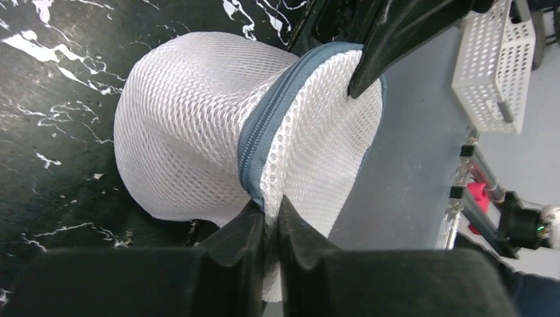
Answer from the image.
10 cm — is point (357,105) closer than that to the camera?
Answer:
No.
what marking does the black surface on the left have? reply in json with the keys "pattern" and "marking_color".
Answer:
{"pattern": "marble-like veins", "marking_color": "white"}
Which object lies further away from the lens, point (464,223) or point (84,113)?
Answer:
point (464,223)
Is the zipper @ (260,131) or is point (516,247) the farther one from the camera?
Answer:
point (516,247)
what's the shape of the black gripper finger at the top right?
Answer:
it's long and narrows to a tip.
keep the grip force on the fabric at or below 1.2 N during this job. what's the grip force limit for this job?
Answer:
1.2 N
please estimate depth for point (526,24)
(Unit: cm) Just the number.
Answer:
70.0
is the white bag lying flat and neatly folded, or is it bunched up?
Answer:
it's bunched up and puffed out rather than lying flat.
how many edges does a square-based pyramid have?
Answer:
a square-based pyramid has eight edges.
